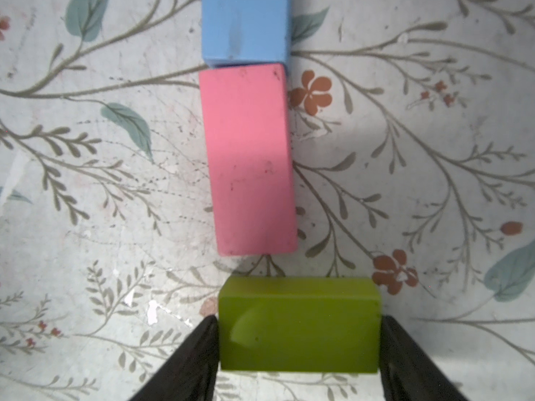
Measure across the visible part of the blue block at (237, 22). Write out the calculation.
Actual span ≈ 2.9 cm
Opposite edges: (202, 22), (291, 23)
Span in the image = √((291 - 202)² + (23 - 22)²) = 89 px
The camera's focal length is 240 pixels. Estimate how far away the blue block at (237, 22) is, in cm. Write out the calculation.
Distance from the camera = focal length × actual span / span in the image = 240 × 2.9 / 89 = 7.8 cm
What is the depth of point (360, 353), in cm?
9.0
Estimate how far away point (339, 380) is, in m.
0.11
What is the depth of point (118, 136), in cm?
9.9
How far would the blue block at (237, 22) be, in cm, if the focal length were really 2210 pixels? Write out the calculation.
Distance from the camera = focal length × actual span / span in the image = 2210 × 2.9 / 89 = 72.0 cm
